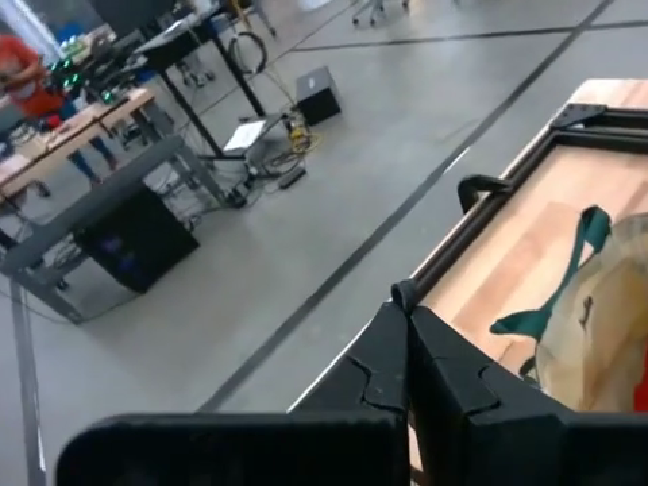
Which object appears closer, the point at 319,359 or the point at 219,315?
the point at 319,359

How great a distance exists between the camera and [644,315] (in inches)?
12.93

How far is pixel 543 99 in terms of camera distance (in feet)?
7.25

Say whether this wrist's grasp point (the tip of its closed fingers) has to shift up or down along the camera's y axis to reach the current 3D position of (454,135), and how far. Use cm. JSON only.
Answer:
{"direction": "up", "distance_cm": 61.2}

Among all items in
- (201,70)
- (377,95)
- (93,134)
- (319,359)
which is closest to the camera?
(319,359)

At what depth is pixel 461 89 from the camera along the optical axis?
2697mm

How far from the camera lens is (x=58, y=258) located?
2799mm

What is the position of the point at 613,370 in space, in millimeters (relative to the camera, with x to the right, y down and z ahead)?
(230, 102, 325)

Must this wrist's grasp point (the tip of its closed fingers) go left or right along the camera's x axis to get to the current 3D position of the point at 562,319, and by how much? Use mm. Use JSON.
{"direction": "right", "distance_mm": 149}

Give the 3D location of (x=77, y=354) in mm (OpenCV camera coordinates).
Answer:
(-1365, 622, 2553)

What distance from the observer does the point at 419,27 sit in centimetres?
380.9

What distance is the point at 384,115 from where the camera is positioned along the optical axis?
9.598 ft

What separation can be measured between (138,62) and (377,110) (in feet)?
5.10

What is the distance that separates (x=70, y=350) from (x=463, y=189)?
8.790 ft

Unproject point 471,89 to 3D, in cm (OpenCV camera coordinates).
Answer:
(91.7, -95.0, 263.3)

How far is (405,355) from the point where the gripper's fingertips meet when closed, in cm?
3.1

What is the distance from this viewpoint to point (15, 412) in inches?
94.80

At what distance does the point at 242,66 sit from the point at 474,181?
287.9cm

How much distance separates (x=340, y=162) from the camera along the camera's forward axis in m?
2.73

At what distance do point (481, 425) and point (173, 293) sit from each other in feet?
8.71

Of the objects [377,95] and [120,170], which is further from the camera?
[377,95]

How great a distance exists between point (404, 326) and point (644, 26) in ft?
9.99

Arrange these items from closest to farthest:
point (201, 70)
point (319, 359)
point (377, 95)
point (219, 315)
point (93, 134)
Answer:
point (319, 359)
point (219, 315)
point (93, 134)
point (377, 95)
point (201, 70)

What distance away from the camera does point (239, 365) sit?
1883mm

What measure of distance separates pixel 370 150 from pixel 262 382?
154.5cm

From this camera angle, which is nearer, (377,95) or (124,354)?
(124,354)

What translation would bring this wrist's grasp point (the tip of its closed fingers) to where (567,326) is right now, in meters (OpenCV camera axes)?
(0.153, 0.039, 0.186)
